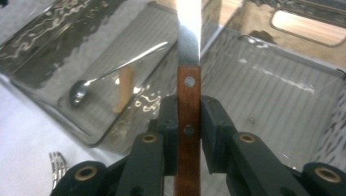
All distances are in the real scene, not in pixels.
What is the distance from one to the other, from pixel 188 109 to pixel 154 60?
213 millimetres

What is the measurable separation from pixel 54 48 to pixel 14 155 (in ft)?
0.544

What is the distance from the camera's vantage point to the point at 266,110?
0.229 meters

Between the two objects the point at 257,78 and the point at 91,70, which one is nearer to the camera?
the point at 257,78

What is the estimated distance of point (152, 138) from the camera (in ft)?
0.214

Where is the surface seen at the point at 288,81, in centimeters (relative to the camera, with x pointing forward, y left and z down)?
(24.1, -15.8, -2.2)

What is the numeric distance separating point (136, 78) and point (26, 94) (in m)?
0.138

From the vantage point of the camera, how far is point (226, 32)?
212 mm

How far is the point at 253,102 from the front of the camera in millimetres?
236

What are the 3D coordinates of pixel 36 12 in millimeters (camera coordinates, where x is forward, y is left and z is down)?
(371, 287, -180)

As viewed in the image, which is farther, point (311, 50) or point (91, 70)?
point (91, 70)

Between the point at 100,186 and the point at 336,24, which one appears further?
the point at 336,24

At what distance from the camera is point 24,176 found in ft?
0.773

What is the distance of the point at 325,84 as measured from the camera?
233mm

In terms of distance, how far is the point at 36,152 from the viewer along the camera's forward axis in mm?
248

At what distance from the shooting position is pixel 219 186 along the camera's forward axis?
19.9 centimetres

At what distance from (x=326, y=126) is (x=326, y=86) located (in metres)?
0.057

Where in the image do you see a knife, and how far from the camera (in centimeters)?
[188, 93], 8.6 centimeters
